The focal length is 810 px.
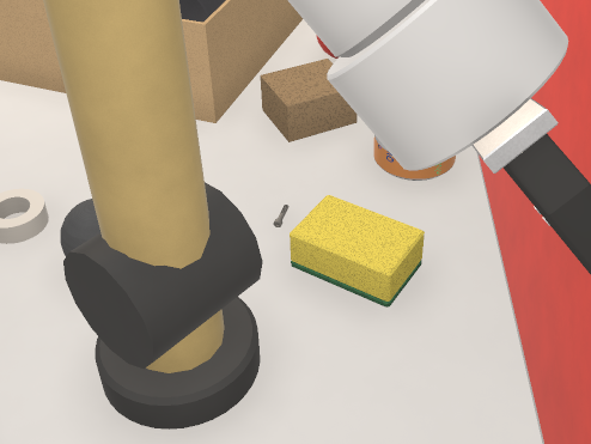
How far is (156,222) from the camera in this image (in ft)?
1.635

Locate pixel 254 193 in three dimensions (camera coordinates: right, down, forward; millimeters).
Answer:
(-40, -28, 798)

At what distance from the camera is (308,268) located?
706 millimetres

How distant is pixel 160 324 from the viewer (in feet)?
1.704

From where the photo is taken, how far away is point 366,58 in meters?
0.243

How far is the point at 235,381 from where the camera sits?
58.7cm

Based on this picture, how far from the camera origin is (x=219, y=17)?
2.766 ft

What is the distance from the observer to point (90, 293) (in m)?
0.548

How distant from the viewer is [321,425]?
590 millimetres

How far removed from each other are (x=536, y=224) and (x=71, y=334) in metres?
0.566

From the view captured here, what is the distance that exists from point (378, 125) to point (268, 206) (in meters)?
0.523

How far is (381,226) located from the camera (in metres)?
0.693

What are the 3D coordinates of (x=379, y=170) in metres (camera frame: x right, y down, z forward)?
(0.086, -0.053, 0.820)

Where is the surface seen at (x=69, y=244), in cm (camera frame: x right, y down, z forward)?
(-18.6, 1.8, 67.9)
